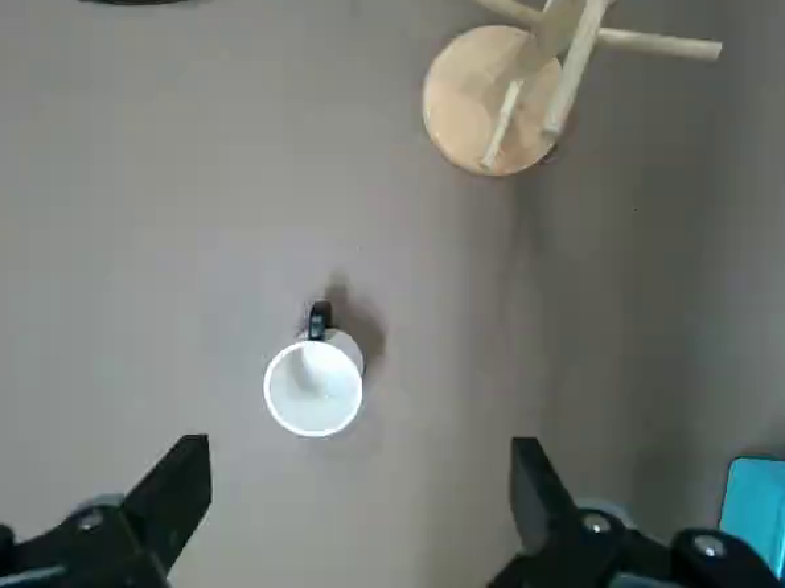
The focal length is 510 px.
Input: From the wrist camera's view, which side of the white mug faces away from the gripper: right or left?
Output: left
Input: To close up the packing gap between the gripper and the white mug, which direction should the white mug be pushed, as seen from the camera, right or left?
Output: right
